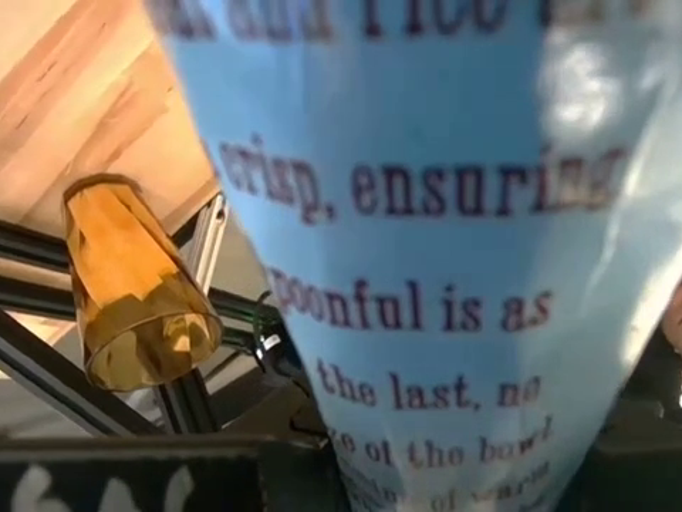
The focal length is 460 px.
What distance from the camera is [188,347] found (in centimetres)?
36.7

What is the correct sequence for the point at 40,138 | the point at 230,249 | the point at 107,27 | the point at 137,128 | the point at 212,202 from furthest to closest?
the point at 230,249 > the point at 212,202 > the point at 137,128 > the point at 40,138 > the point at 107,27

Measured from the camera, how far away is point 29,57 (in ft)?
1.02

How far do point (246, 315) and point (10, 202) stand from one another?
1.008 ft

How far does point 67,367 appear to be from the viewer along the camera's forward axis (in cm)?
34.2

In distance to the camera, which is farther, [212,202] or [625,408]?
[212,202]

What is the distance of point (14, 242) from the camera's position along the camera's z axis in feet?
1.26

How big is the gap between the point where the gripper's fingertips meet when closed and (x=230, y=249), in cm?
45.3

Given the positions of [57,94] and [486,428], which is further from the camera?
[57,94]

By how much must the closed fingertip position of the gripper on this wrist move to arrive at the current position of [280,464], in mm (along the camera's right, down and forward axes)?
(-25, -4, -72)

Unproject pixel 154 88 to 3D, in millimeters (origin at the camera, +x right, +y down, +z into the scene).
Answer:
(-141, -127, 364)

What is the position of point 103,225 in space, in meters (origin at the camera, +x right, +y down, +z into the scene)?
(-0.176, -0.023, 0.360)

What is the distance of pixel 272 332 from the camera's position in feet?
2.15

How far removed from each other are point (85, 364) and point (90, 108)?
18.3 centimetres

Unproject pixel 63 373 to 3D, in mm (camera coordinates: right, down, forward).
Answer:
(-193, 82, 338)

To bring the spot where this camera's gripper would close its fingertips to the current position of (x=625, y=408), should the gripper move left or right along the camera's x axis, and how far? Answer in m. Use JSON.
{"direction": "right", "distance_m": 0.020}

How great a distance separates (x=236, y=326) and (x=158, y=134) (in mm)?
311

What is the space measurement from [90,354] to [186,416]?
0.12m

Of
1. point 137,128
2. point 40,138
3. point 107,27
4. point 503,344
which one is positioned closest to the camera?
point 503,344

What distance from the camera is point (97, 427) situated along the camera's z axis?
344mm

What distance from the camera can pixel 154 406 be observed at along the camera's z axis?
0.40 metres

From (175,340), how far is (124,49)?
8.29 inches

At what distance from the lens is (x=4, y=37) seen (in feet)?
0.97

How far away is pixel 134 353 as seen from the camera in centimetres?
34.9

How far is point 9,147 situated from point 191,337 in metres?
0.18

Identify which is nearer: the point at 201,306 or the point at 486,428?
the point at 486,428

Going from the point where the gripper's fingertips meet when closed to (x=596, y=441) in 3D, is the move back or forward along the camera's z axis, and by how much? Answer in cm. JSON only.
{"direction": "back", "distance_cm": 5.5}
